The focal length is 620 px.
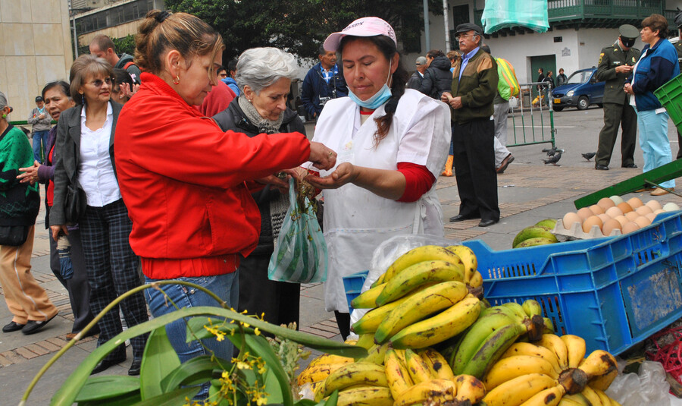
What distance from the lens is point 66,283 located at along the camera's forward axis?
5.21 m

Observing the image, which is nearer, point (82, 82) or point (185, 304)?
point (185, 304)

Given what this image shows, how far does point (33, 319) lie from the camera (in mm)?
5289

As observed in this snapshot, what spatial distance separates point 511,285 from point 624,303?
393mm

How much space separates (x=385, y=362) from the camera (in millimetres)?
1983

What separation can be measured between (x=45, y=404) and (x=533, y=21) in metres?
10.4

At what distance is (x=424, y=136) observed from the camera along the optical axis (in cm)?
297

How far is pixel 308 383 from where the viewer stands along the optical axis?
221 centimetres

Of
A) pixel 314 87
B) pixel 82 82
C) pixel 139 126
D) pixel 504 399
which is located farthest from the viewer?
pixel 314 87

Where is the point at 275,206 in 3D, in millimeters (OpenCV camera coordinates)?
(-349, 16, 3299)

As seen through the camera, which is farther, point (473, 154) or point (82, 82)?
point (473, 154)

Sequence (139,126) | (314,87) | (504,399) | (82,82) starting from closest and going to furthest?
(504,399) < (139,126) < (82,82) < (314,87)

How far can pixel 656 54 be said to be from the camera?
7898 mm

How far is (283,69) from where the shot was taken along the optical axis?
3148mm

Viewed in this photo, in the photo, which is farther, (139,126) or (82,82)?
(82,82)

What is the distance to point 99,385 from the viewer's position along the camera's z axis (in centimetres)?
138

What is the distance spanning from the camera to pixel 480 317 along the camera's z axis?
2.00 metres

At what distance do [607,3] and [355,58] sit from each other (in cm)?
3773

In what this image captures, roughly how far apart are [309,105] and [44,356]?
249 inches

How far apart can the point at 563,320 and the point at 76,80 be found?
364 centimetres

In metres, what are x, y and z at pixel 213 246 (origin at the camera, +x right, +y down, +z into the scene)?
(-0.47, 0.16, 2.27)

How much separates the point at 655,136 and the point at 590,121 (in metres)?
12.0

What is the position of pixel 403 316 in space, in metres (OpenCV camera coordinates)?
(0.20, 0.36, 1.97)
